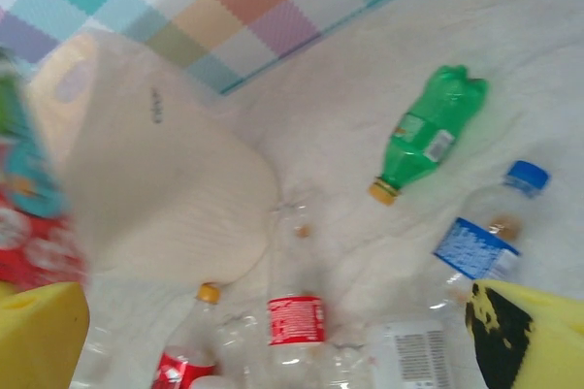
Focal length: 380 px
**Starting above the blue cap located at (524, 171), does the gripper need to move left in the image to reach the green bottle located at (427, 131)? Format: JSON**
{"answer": "yes"}

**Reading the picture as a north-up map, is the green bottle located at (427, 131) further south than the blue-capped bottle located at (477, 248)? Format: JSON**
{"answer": "no"}

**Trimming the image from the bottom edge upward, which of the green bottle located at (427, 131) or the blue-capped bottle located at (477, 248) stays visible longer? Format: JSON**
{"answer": "the green bottle"}

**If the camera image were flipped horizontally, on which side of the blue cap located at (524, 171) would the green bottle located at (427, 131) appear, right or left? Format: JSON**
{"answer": "right"}

